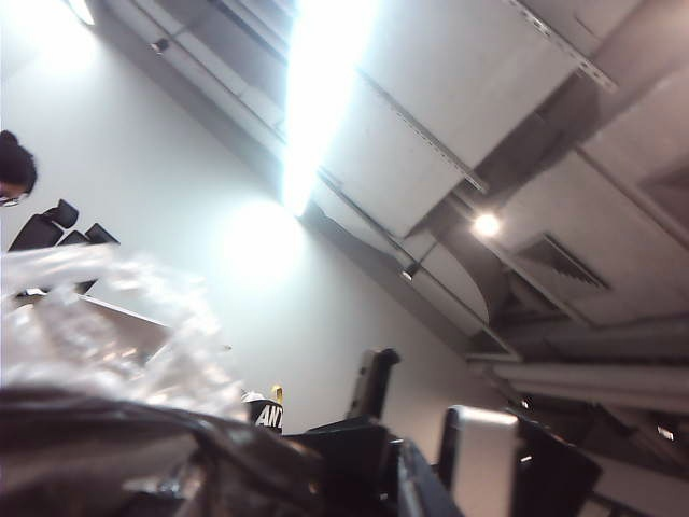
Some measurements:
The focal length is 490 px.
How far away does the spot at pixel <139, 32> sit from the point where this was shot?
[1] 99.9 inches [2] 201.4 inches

2

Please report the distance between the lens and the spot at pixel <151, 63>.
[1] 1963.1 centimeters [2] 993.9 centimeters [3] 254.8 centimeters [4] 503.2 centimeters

4

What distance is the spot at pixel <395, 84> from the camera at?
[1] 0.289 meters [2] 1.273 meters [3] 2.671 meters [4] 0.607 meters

3

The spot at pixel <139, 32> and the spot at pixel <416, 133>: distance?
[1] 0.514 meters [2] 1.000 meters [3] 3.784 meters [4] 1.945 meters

3

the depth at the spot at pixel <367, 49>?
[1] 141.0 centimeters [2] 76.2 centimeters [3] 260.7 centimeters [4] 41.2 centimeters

3

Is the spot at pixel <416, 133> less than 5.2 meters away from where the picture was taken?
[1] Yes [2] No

1

